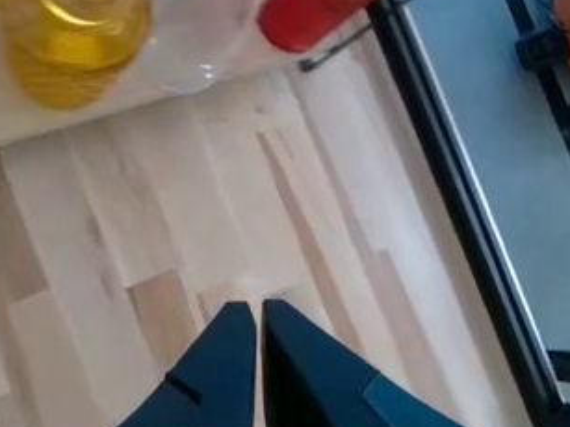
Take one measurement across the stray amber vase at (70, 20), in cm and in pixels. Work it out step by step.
True size ≈ 6.9 cm
Edge pixels: (3, 30), (148, 9)
Size in the image = √((148 − 3)² + (30 − 9)²) = 147 px
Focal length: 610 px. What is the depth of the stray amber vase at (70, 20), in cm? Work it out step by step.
Depth = focal length × true size / size in the image = 610 × 6.9 / 147 = 28.6 cm
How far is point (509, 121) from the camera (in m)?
1.719
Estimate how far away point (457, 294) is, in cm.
49.2
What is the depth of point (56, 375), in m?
0.376
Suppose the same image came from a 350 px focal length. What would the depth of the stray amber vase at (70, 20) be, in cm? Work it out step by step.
Depth = focal length × true size / size in the image = 350 × 6.9 / 147 = 16.4 cm
